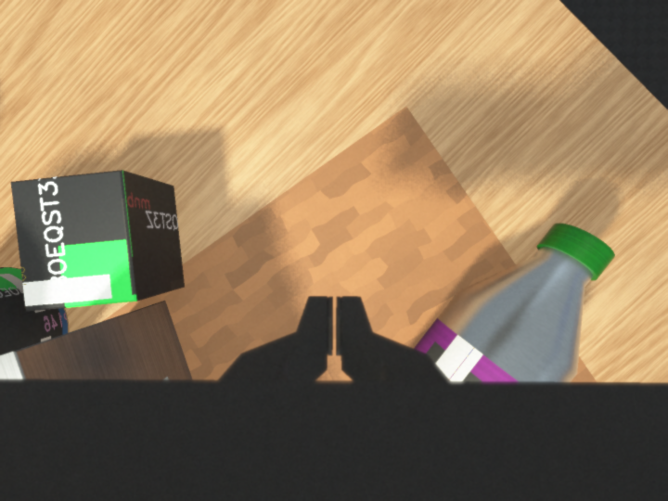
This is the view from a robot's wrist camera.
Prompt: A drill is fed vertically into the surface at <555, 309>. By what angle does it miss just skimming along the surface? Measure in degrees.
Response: 62

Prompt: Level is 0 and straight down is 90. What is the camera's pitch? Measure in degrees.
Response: 87

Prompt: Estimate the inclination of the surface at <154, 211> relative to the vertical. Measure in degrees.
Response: 0

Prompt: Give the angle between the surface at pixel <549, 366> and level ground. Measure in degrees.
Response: 11

